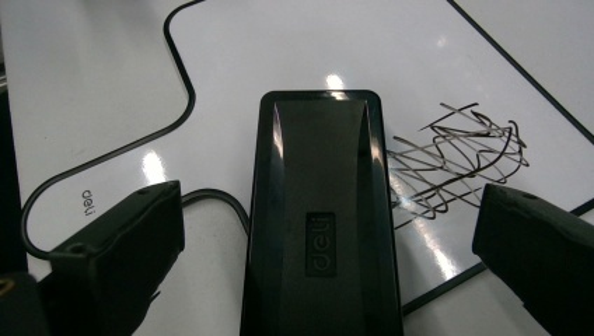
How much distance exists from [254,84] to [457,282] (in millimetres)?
133

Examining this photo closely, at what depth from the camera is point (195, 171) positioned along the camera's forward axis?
14.6 centimetres

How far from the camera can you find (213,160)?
148 millimetres

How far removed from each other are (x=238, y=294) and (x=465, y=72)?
0.517ft

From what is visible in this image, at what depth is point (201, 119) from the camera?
15.8 cm

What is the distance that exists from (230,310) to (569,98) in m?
0.194

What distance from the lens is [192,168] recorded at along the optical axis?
0.482 feet

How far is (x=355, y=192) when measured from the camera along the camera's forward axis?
107 mm

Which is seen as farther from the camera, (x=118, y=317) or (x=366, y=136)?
(x=366, y=136)

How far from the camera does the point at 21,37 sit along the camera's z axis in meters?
0.194

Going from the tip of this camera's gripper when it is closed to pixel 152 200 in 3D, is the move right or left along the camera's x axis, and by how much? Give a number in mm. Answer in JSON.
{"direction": "left", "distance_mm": 43}

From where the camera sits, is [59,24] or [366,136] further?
[59,24]

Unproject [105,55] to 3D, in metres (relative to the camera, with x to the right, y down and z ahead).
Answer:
(-0.115, -0.068, 0.183)

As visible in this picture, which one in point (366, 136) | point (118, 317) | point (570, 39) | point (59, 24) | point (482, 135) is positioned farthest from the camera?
point (59, 24)

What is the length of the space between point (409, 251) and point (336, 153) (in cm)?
5.3

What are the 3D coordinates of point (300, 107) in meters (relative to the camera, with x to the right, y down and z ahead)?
(0.002, -0.024, 0.122)

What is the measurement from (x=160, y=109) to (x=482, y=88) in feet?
0.558

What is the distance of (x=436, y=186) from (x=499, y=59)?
86 mm

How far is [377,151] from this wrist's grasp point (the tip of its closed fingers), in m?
0.025

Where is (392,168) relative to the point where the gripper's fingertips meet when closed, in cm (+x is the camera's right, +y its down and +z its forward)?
(3.6, -0.6, 2.9)

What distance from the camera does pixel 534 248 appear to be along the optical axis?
0.226ft

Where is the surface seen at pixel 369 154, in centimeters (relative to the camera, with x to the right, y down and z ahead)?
(2.7, -0.5, 11.3)

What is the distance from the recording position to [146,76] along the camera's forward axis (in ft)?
0.572

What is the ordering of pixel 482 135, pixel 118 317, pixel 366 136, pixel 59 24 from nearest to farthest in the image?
pixel 118 317, pixel 366 136, pixel 482 135, pixel 59 24

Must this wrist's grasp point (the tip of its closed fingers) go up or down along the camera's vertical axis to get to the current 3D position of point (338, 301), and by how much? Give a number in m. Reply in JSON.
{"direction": "down", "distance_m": 0.035}

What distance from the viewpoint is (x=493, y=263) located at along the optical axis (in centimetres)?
8.2

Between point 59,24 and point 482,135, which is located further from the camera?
point 59,24
